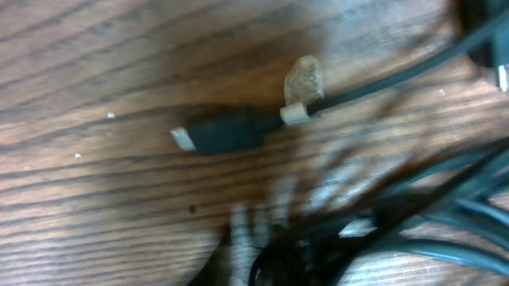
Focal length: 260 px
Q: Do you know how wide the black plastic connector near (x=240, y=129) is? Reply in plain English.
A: 1.2 cm, roughly.
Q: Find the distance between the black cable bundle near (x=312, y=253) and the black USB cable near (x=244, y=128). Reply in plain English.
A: roughly 5.7 cm
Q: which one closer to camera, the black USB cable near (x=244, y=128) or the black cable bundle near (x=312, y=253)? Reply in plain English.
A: It looks like the black USB cable is nearer.
